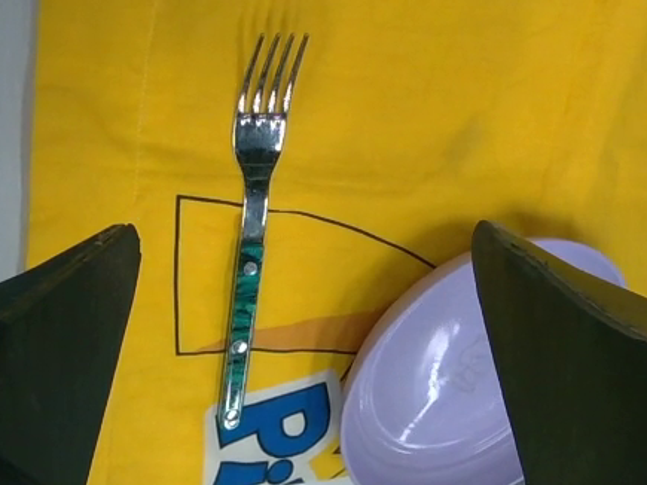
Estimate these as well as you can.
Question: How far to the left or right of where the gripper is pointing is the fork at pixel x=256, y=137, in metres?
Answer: 0.02m to the left

